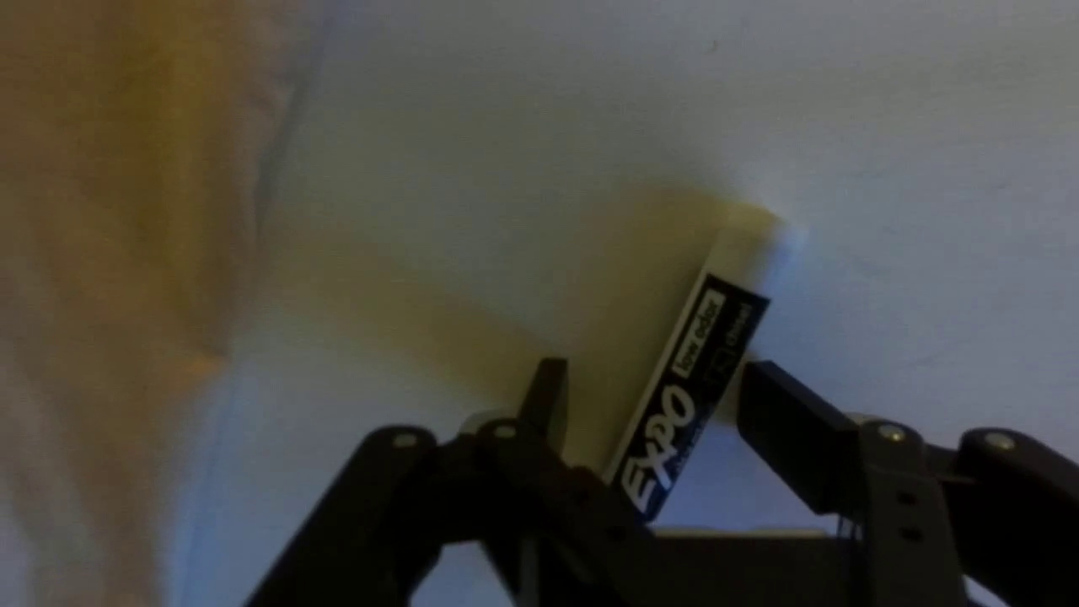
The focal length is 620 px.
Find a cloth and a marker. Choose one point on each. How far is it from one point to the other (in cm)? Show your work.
Cloth: pixel (126, 295), depth ≈ 16.1 cm
Marker: pixel (695, 362), depth ≈ 15.1 cm
Offset in the image plane ≈ 14.6 cm
Depth offset = 16.1 - 15.1 = 1.0 cm
Straight-line distance = √(offset in the image plane² + depth offset²) = √(14.6² + 1.0²) = 14.6 cm
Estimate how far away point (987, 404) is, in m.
0.170
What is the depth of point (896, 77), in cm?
14.7
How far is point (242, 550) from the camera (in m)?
0.183
